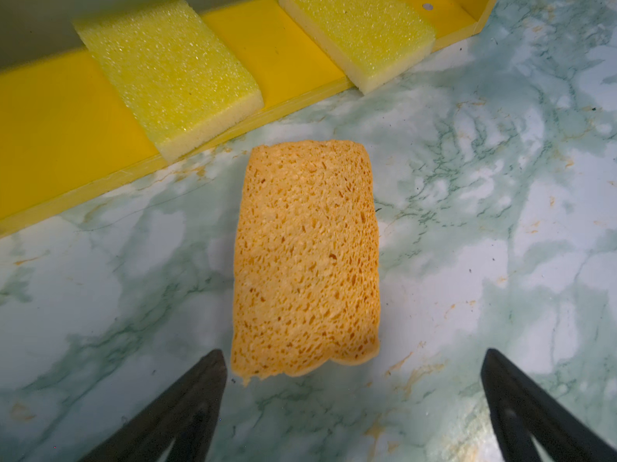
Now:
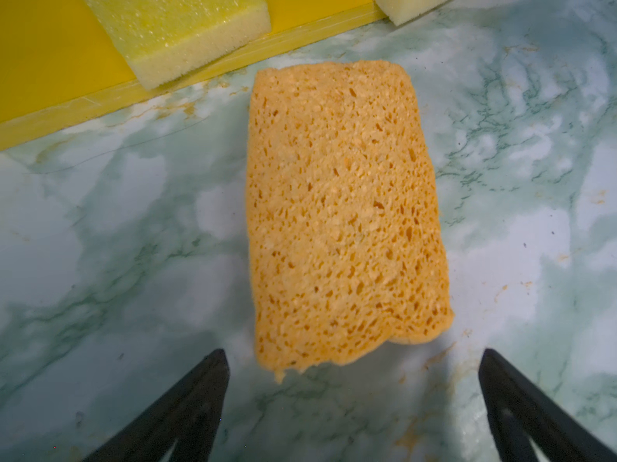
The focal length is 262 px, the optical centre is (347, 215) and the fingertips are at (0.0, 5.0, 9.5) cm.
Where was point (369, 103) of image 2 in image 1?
[335, 174]
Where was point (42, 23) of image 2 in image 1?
[88, 114]
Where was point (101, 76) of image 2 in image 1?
[132, 153]
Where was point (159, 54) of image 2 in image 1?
[179, 137]
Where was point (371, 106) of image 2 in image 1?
[336, 177]
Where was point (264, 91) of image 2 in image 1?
[256, 163]
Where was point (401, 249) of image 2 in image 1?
[345, 291]
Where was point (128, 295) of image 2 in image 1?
[157, 324]
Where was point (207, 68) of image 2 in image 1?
[214, 139]
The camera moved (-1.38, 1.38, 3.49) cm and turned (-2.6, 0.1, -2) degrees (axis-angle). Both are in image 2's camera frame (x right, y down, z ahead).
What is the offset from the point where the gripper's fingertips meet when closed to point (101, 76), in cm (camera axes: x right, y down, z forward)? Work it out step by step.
Same point in image 1: (132, 153)
Lens distortion: small, but non-square pixels can throw off triangulation
Depth by eye ≈ 12.5 cm
Right of the camera ≈ -11.9 cm
Down from the camera ≈ -6.2 cm
Offset = (right, down, depth) − fingertips = (-11.9, -6.2, 12.5) − (0.0, 5.0, 9.5) = (-11.9, -11.2, 3.0) cm
Between the fingers? no
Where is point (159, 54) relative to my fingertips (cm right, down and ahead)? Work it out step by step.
Same point in image 1: (179, 137)
Lens distortion: small
With the camera's turn undone = (179, 137) rotated by (2.6, -0.1, 2) degrees = (179, 118)
Disparity in y = 118 − 54 = 64 px
Pixels from centre = 118 − 215 = -97 px
Depth = (focal length × move down − pixels from centre × move ahead) / disparity = (262 × 1.38 − (-97) × 3.49) / 64 = (361.56 − (-338.53)) / 64 = 700.09 / 64 = 10.9 cm
Right of the camera ≈ -7.9 cm
Down from the camera ≈ -6.3 cm
Offset = (right, down, depth) − fingertips = (-7.9, -6.3, 10.9) − (0.0, 5.0, 9.5) = (-7.9, -11.3, 1.4) cm
Between the fingers? no
